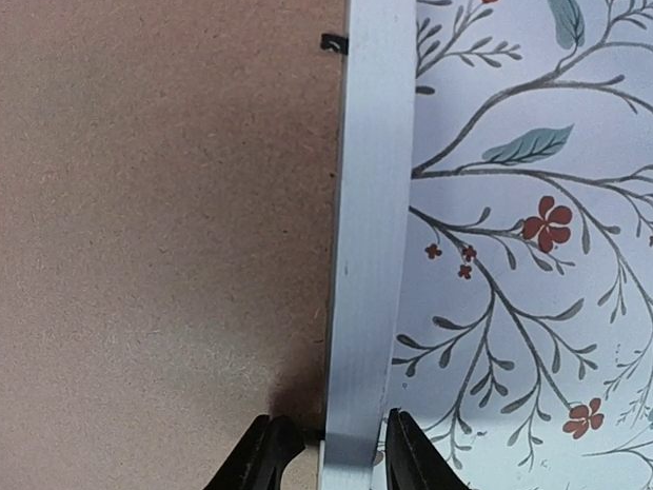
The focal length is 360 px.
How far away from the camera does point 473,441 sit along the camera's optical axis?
0.102 m

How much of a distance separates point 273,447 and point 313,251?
0.053 m

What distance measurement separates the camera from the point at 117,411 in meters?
0.106

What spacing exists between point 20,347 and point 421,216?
0.164 meters

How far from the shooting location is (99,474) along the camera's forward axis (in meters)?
0.117

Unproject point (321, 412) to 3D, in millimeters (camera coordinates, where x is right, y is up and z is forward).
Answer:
(-1, -47, 94)

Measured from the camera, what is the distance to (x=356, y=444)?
0.090 metres

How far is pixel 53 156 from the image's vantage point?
0.301 feet

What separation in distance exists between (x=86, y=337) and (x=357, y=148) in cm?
10.6

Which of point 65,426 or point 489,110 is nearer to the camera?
point 489,110

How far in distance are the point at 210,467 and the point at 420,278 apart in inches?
3.77

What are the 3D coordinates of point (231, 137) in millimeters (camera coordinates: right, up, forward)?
(-23, 26, 83)

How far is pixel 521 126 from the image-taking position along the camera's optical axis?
3.28 inches

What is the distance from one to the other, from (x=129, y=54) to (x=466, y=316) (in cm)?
12.3

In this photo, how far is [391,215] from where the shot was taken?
0.079m

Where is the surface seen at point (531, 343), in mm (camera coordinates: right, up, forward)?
(62, -29, 94)

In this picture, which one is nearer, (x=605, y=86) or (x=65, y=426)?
(x=605, y=86)

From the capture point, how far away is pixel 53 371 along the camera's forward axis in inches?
4.25

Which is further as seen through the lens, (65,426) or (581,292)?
(65,426)

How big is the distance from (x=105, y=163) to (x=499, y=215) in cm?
11.1

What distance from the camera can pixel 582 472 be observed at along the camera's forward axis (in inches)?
3.93
